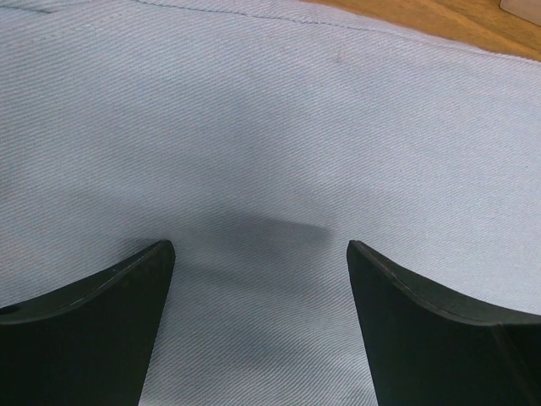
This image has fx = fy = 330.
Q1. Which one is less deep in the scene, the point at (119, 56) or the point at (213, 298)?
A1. The point at (119, 56)

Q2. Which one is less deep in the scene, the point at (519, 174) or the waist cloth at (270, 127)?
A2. The waist cloth at (270, 127)

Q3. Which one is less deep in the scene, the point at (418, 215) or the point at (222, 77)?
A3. The point at (222, 77)

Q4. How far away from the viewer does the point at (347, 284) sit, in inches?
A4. 6.8 in

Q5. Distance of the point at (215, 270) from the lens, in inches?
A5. 6.2 in

